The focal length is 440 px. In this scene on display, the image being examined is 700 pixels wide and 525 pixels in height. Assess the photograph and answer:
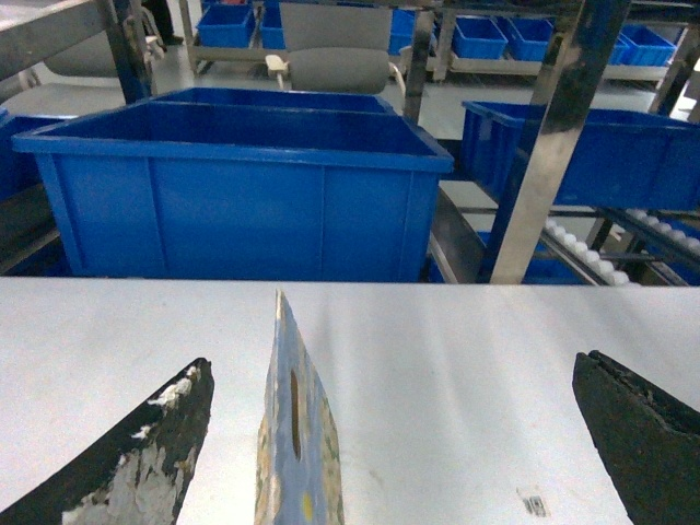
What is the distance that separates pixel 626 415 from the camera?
0.087m

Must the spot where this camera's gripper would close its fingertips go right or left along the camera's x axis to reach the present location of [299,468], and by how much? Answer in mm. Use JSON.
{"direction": "left", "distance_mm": 36}

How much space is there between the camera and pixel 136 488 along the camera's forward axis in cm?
7.0

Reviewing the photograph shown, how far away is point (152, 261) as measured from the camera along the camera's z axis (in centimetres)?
52.8

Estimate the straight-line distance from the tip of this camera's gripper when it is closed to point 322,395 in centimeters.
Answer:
21.7

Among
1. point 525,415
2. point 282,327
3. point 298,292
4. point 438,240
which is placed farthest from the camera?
point 438,240

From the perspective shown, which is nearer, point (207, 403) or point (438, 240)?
point (207, 403)

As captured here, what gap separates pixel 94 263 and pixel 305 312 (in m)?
0.282

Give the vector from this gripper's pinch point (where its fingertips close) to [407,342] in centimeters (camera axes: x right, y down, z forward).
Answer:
(3.5, 4.6, 32.1)

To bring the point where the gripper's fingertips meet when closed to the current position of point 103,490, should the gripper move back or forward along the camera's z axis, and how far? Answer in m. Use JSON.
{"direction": "back", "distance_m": 0.037}

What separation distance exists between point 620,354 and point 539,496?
186 millimetres

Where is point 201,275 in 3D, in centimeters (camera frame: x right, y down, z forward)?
(-19.5, 0.4, 53.9)

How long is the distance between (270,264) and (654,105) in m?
1.074

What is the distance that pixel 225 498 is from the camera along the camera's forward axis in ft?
0.961

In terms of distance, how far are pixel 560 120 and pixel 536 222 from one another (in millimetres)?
104

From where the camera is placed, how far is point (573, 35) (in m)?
0.338

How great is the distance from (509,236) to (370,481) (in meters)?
0.276

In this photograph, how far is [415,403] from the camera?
0.368 meters

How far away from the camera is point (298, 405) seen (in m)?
0.219

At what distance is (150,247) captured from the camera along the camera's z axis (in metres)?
0.519

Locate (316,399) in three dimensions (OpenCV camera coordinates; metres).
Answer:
(-0.029, 0.082, 0.281)

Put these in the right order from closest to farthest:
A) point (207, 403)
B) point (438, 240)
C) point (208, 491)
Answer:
1. point (207, 403)
2. point (208, 491)
3. point (438, 240)

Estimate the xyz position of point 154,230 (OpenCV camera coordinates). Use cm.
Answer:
(-23.8, -4.7, 50.6)

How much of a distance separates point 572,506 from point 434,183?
33.6 centimetres

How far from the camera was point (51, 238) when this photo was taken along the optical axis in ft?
2.216

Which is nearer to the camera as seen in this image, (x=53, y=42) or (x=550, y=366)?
(x=550, y=366)

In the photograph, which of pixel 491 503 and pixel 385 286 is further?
pixel 385 286
